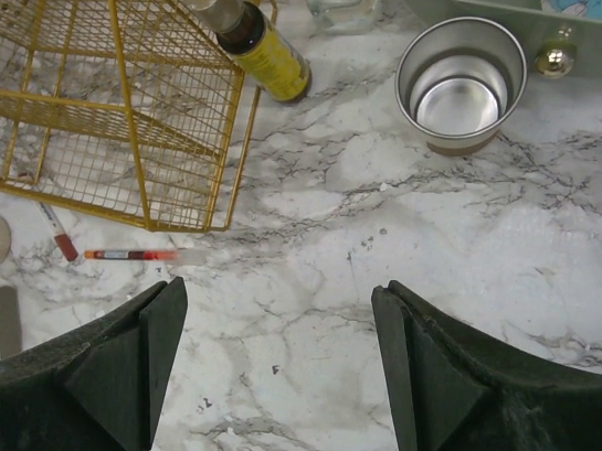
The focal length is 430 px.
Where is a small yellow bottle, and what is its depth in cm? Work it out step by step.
Position in the image: (245, 33)
Edge pixels: (229, 52), (265, 17)
Size in pixels = √((265 - 229)² + (52 - 17)²) = 50 px
True size ≈ 3.4 cm
Distance from the camera = focal length × true size / size in pixels = 430 × 3.4 / 50 = 29.2 cm
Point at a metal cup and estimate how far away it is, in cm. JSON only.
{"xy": [462, 72], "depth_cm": 33.5}
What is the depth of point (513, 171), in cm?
33.1
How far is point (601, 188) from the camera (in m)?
0.311
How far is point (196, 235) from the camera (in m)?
0.422
